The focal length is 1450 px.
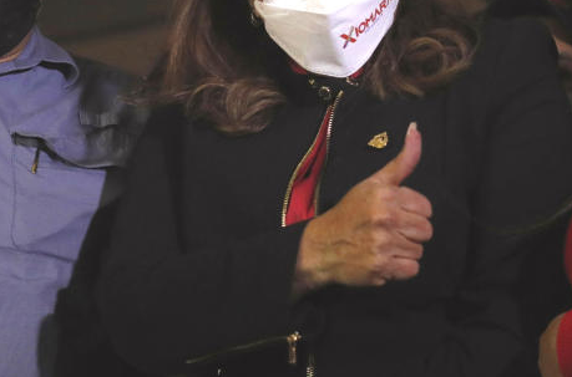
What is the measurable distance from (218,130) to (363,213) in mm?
449

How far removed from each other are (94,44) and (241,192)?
201cm

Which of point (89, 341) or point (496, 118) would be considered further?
point (89, 341)

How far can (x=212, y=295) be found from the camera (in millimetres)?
2197

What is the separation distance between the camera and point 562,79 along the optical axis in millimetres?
2756

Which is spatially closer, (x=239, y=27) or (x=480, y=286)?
(x=480, y=286)

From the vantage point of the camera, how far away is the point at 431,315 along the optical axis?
2.22m

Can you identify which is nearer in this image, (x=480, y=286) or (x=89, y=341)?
(x=480, y=286)

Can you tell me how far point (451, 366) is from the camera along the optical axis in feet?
6.95

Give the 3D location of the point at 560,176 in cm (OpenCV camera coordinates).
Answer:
(42, -2, 219)

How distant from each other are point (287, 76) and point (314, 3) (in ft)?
0.66

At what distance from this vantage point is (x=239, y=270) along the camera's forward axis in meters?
2.18

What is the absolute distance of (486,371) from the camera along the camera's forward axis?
2106mm

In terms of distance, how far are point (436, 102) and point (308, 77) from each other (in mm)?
256

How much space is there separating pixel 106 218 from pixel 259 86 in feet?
1.67

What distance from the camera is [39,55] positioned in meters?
2.93

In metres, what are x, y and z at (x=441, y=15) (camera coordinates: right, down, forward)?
(0.26, -0.29, 2.45)

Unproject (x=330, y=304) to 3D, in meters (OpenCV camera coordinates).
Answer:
(0.07, 0.18, 2.24)

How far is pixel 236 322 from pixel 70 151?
770 mm

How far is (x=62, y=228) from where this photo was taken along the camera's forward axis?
2.75 m

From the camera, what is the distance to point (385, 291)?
222cm
